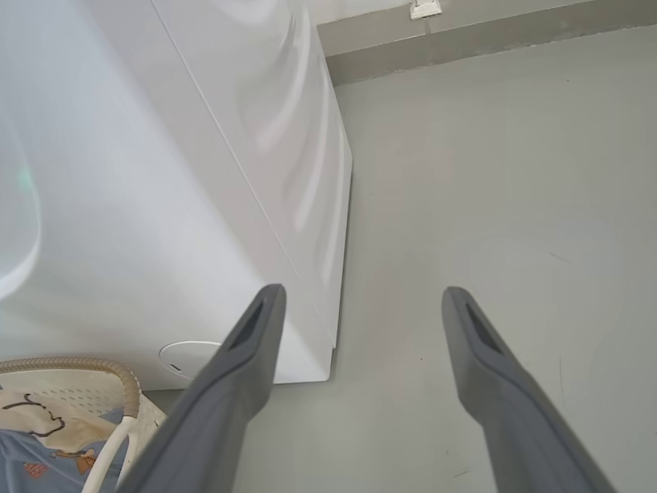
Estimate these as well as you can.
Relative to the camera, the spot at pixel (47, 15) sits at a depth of 0.158 metres.
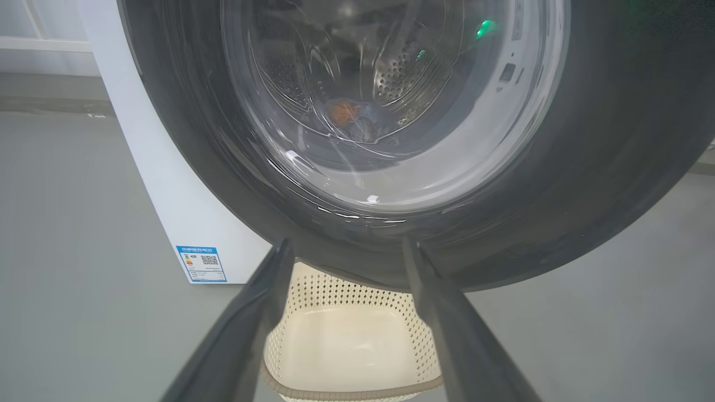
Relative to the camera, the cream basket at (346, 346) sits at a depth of 0.484 metres.
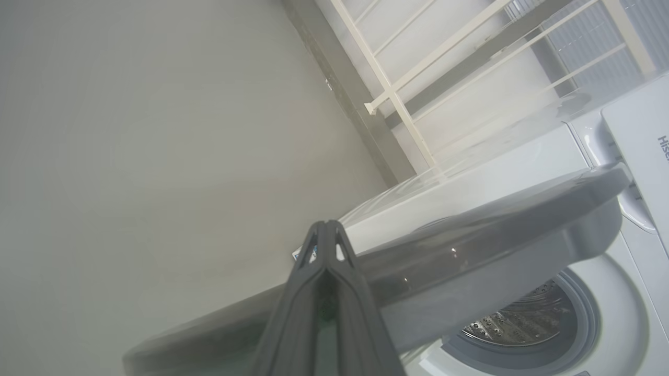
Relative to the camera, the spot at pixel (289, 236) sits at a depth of 0.724 metres.
